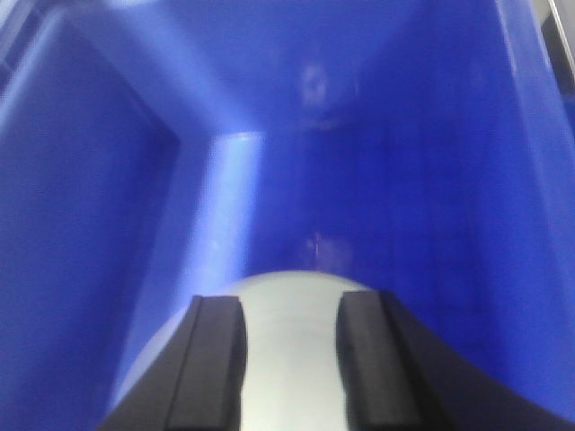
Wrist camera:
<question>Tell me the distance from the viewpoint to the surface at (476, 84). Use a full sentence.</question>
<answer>Relative to the camera, the surface at (476, 84) sits at a depth of 0.315 m.</answer>
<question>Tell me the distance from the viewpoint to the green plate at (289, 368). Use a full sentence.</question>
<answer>Relative to the camera, the green plate at (289, 368) sits at a depth of 0.317 m.</answer>
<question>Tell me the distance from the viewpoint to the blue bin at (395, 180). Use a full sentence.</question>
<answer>Relative to the camera, the blue bin at (395, 180) sits at a depth of 0.422 m.</answer>
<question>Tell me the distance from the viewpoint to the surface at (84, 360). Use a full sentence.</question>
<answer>Relative to the camera, the surface at (84, 360) sits at a depth of 0.368 m.</answer>
